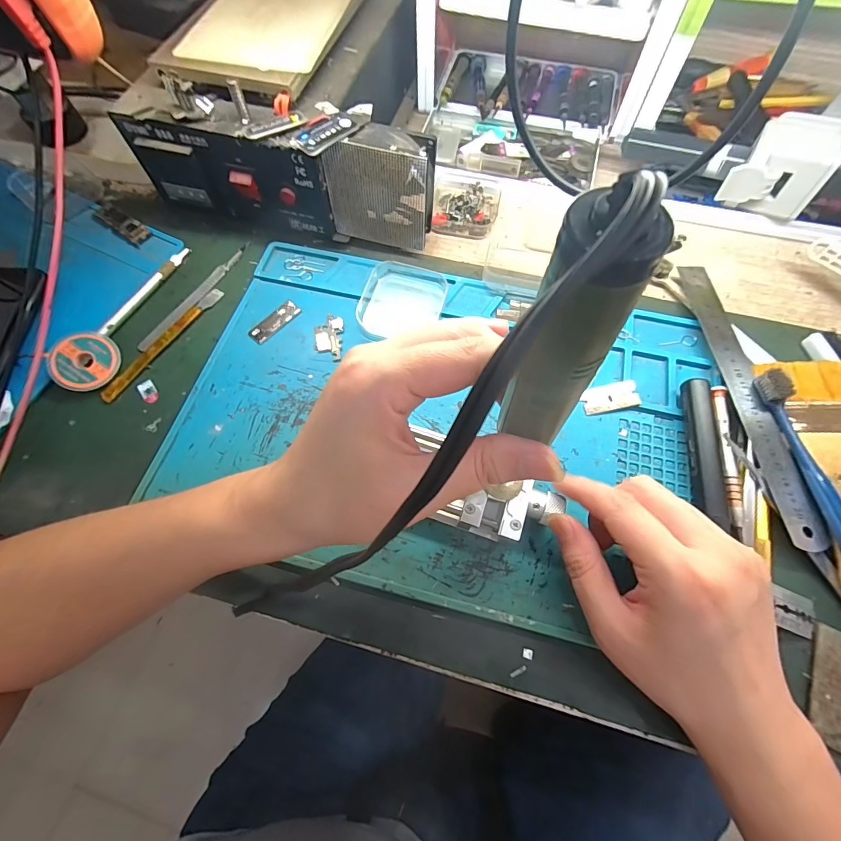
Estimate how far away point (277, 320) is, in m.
0.31
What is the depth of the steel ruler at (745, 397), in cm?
28.2
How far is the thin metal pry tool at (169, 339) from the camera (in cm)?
31.0
